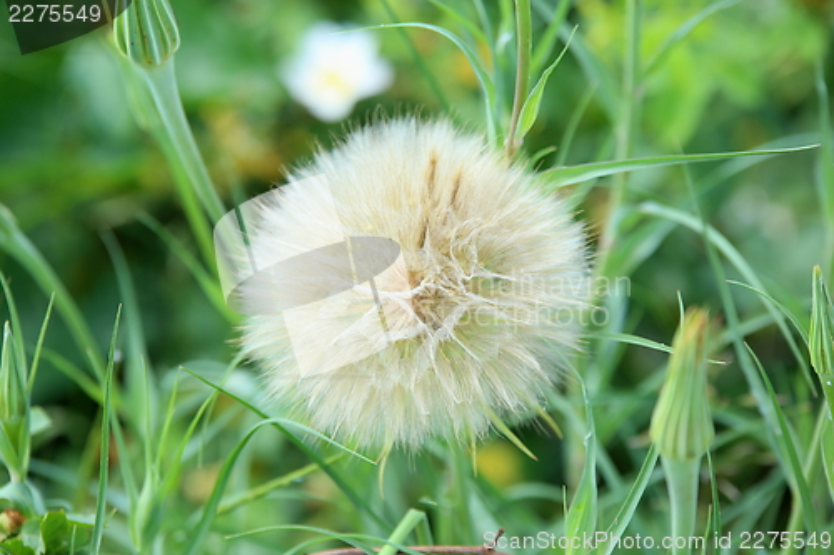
Input: Depth comparison between the green stem near (182, 135) and the green leaf near (644, 162): which is farther?
Output: The green stem.
Input: The dandelion seed near (429, 295) — depth?
Output: Approximately 0.263 metres.
Input: How far off is the spot at (826, 365) from whoever took this picture?
Output: Approximately 0.249 metres.
Input: The spot at (446, 189) is how far from the camera?
Output: Approximately 0.262 metres.
Input: Work out how far the spot at (679, 424) is from the camera's viewpoint.
Output: Approximately 0.231 metres.
Input: What's the distance to the spot at (434, 344) from the camera position?
Output: Approximately 0.258 metres.
Input: Could you work out the distance between the dandelion seed near (429, 295) and the green leaf near (644, 162)?
Output: Approximately 0.058 metres.
